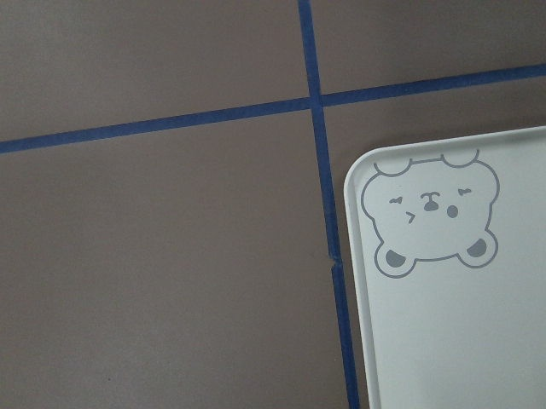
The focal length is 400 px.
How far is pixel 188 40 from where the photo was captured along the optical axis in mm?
329

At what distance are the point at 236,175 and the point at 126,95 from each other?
115 mm

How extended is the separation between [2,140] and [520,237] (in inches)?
17.66

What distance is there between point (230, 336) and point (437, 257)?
189 millimetres

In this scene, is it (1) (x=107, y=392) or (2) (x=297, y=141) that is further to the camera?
(1) (x=107, y=392)

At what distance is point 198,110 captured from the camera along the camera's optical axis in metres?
0.334

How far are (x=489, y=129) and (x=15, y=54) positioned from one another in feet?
1.319

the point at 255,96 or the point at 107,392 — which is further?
the point at 107,392

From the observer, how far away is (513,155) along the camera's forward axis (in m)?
0.324

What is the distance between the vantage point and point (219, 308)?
0.347 metres

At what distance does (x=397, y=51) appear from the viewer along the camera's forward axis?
1.058 feet

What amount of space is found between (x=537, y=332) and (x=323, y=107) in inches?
10.35

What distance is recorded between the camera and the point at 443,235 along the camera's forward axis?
1.088 ft

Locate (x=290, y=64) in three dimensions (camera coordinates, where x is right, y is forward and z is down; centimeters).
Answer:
(1.4, 32.7, -11.8)

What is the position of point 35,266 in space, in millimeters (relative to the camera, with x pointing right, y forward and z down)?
(-212, 352, 53)

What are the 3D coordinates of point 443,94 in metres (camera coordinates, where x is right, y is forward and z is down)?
(0.138, 0.324, -0.092)

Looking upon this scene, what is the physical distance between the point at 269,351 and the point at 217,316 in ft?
0.178

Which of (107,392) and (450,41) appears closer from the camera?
(450,41)

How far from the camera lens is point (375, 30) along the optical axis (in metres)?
0.322

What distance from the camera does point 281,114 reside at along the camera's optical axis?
0.331 meters

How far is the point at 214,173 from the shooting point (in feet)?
1.108
